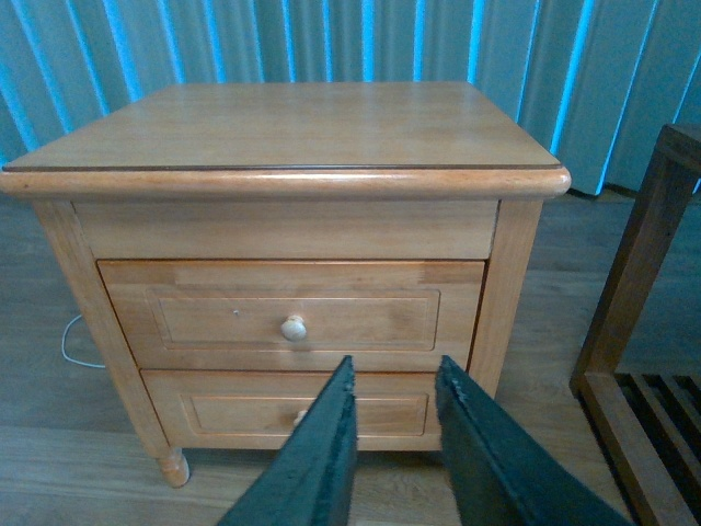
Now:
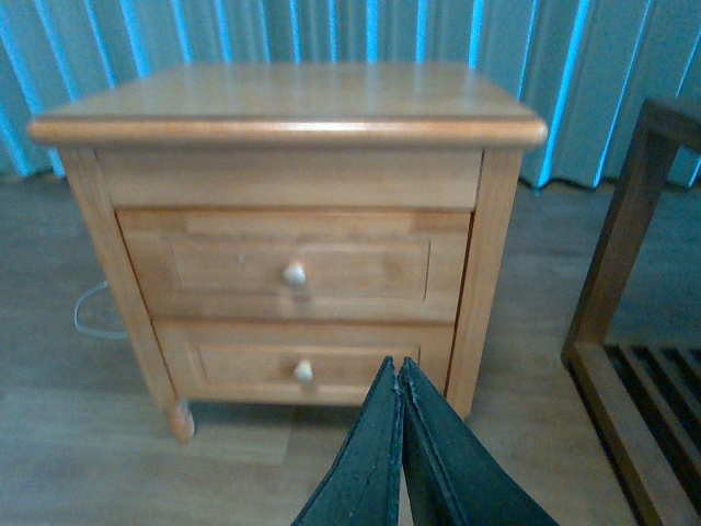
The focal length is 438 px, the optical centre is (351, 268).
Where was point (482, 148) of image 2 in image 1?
[499, 197]
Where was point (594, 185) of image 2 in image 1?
[596, 193]
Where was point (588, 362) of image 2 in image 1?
[600, 393]
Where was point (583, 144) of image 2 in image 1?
[584, 152]
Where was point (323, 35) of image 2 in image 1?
[318, 44]
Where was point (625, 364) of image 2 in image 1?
[638, 395]
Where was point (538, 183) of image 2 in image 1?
hidden
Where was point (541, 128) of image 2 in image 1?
[564, 176]
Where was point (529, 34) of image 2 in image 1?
[530, 42]
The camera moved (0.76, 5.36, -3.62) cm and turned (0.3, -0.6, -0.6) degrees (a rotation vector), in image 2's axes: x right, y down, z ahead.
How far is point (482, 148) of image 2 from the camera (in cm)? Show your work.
In image 1: (499, 197)
Lens distortion: small
Without the rotation = (499, 197) rotated by (-0.3, 0.6, 0.6) degrees = (505, 201)
Shift in y = 201 − 148 = 53 px
Pixels from centre = 201 − 268 = -67 px
Depth = (focal length × move down − pixels from centre × move ahead) ÷ shift = (438 × 5.36 − (-67) × (-3.62)) ÷ 53 = (2347.68 − 242.54) ÷ 53 = 2105.14 ÷ 53 = 39.7 cm
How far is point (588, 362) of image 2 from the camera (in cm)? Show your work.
In image 1: (600, 393)
Lens distortion: small
Without the rotation = (600, 393) rotated by (-0.3, 0.6, 0.6) degrees = (605, 399)
Shift in y = 399 − 362 = 37 px
Pixels from centre = 399 − 268 = 131 px
Depth = (focal length × move down − pixels from centre × move ahead) ÷ shift = (438 × 5.36 − 131 × (-3.62)) ÷ 37 = (2347.68 − (-474.22)) ÷ 37 = 2821.9 ÷ 37 = 76.3 cm
